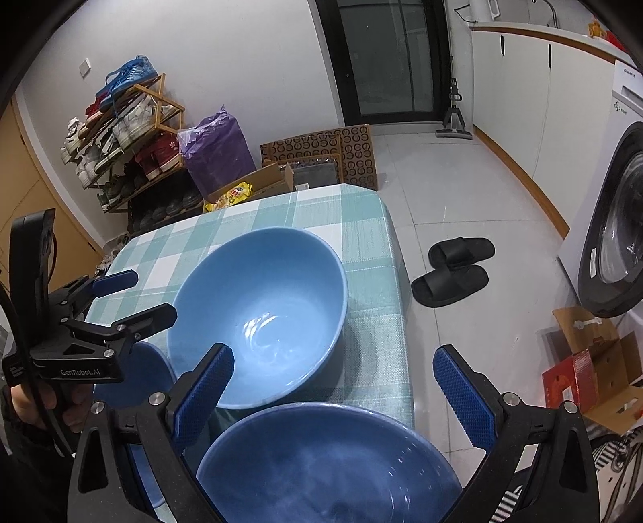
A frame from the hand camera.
foreground pick, point (x=517, y=125) vs the darker blue bowl @ (x=325, y=466) = the darker blue bowl @ (x=325, y=466)
distant one of point (x=318, y=378), point (x=182, y=254) = point (x=182, y=254)
point (x=234, y=420) observed depth = 205 millimeters
extra depth of point (x=361, y=107) over point (x=189, y=160) = 690 millimeters
